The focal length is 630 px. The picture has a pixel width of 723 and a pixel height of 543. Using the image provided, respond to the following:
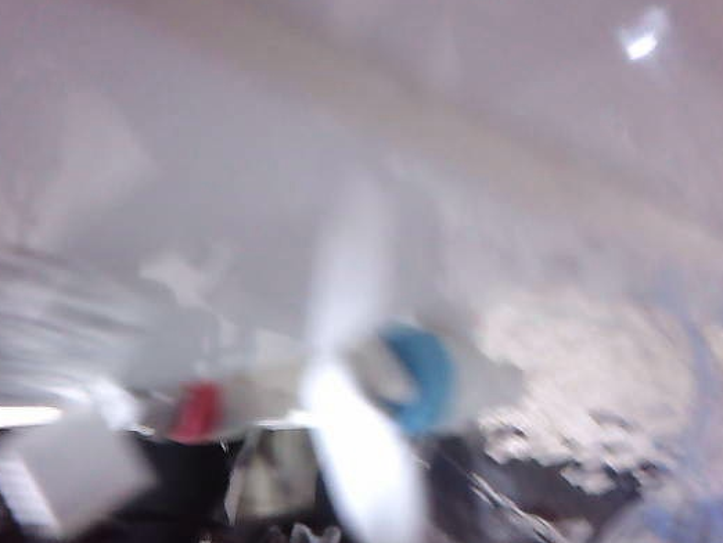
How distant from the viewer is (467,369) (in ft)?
0.478

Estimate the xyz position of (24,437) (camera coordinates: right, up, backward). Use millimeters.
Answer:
(-67, -33, -123)

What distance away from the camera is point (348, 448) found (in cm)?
11.7

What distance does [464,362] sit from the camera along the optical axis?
0.477ft

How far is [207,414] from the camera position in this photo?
0.210 meters

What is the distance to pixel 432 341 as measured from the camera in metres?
0.140

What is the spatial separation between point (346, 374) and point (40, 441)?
63mm

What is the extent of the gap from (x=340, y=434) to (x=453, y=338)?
0.038 metres

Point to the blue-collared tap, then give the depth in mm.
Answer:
(425, 374), 137 mm

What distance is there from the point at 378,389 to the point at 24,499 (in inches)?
2.87

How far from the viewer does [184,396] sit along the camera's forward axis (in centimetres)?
21.1

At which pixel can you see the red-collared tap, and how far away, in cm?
[200, 409], 20.9 cm

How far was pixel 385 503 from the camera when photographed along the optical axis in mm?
107

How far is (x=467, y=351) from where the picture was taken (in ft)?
0.482

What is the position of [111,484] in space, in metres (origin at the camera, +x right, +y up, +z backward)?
(-0.051, -0.044, -0.127)
